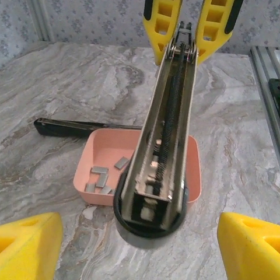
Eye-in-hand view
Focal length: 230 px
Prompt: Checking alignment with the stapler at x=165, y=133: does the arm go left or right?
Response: right

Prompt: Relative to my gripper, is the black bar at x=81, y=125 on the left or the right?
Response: left

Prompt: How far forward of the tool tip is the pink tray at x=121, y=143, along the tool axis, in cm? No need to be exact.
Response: 31cm

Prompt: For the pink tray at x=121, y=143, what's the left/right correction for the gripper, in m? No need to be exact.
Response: 0.03m to the left

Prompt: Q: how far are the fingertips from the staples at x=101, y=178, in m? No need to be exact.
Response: 0.29m

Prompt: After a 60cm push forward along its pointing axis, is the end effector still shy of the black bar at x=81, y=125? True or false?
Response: false

